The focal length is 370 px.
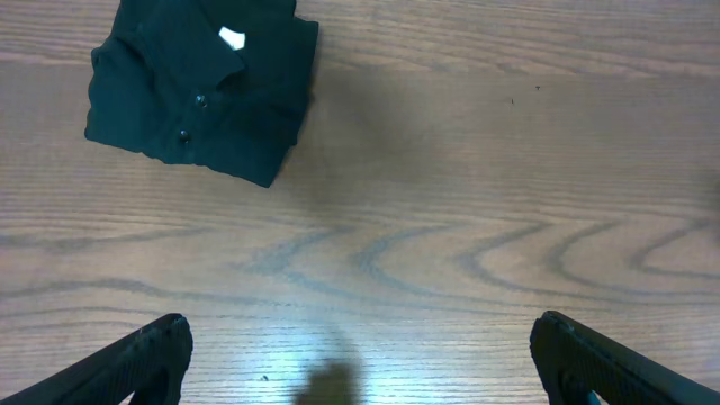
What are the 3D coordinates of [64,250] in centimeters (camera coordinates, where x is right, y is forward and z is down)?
(-29.5, 35.7, 4.7)

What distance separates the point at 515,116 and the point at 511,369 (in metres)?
0.278

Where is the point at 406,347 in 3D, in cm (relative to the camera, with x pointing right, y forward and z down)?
(4.5, 36.9, 14.6)

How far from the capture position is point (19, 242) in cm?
35.5

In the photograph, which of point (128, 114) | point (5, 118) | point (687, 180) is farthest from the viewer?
point (687, 180)

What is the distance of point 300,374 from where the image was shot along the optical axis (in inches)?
14.05

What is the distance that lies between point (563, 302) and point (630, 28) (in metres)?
0.357

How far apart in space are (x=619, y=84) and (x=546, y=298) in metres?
0.279

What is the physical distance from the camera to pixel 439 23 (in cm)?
43.7

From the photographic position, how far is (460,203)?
0.399m

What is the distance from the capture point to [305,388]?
0.355 metres

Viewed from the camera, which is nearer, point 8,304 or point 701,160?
point 8,304

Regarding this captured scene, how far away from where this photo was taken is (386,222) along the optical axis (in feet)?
1.276

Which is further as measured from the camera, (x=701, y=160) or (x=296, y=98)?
(x=701, y=160)

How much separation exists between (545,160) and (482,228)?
0.369ft

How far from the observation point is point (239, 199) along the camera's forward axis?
0.380m

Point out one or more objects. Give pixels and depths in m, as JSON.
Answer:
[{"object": "tag", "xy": [232, 41], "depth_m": 0.379}]

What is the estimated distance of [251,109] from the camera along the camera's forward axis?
347 mm
